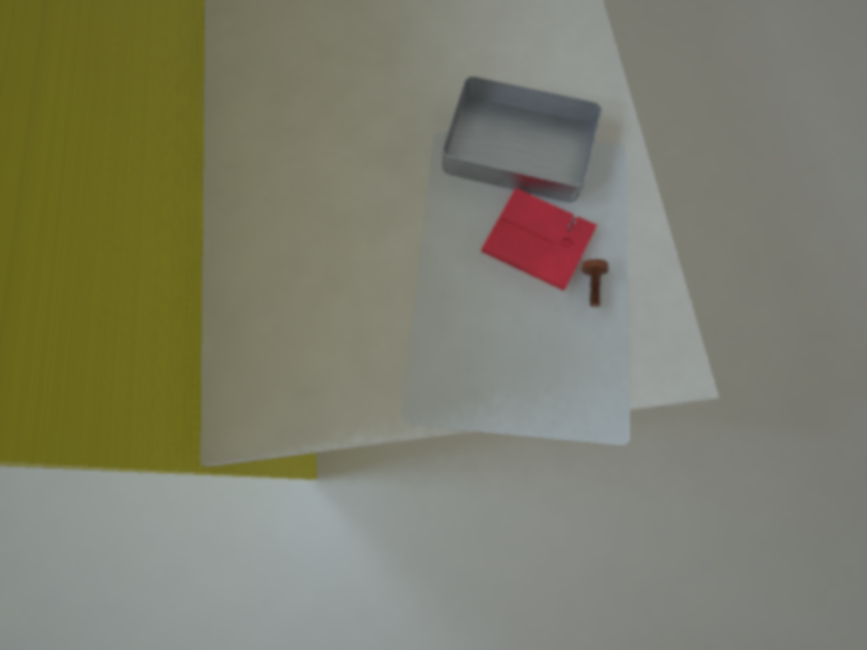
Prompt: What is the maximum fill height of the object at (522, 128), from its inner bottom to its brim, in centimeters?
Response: 4.7 centimeters.

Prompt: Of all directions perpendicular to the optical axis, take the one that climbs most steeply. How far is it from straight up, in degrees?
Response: 73 degrees.

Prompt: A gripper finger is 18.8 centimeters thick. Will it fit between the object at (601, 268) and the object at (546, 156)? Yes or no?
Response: No.

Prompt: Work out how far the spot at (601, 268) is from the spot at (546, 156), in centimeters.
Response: 22.4 centimeters.

